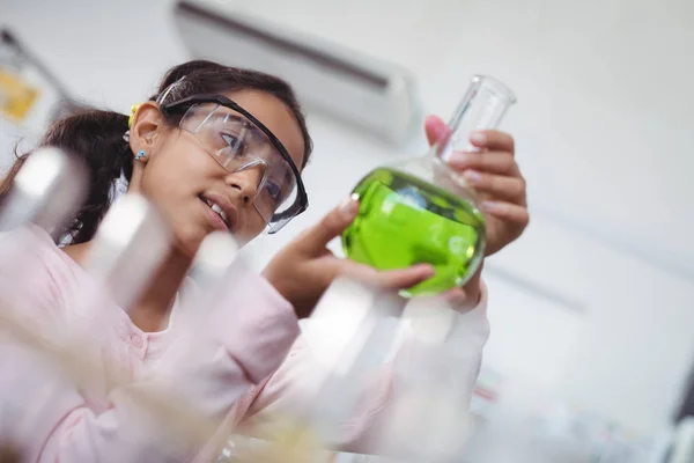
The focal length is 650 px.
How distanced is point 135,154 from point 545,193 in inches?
36.8

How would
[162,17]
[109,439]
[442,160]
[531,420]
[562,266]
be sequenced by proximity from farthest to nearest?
[562,266]
[531,420]
[162,17]
[442,160]
[109,439]

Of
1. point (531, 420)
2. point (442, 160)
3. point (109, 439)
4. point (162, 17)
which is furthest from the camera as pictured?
point (531, 420)

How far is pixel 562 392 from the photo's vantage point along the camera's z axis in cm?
132

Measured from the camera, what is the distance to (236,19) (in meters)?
0.80

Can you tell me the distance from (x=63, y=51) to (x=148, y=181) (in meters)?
0.27

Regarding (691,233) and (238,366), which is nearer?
(238,366)

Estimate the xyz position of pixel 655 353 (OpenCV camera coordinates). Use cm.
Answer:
(61, 24, 128)

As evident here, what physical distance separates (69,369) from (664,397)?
126 cm

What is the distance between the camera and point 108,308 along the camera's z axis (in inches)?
12.8

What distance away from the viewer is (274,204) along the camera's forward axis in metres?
0.37

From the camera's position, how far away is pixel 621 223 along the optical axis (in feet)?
3.93

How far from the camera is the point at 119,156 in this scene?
0.37 meters

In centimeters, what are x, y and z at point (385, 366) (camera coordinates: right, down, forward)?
(2, 8, 39)

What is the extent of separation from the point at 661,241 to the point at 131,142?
3.66 ft

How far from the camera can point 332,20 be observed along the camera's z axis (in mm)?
1039

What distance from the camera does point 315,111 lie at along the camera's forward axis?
512mm

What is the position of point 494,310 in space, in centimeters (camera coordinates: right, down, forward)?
(19, 10, 81)

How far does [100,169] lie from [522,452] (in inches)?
15.2

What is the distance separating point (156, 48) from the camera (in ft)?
1.95

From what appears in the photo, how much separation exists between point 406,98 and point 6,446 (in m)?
0.76

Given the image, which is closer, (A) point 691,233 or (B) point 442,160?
(B) point 442,160

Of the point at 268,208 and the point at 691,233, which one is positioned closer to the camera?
the point at 268,208
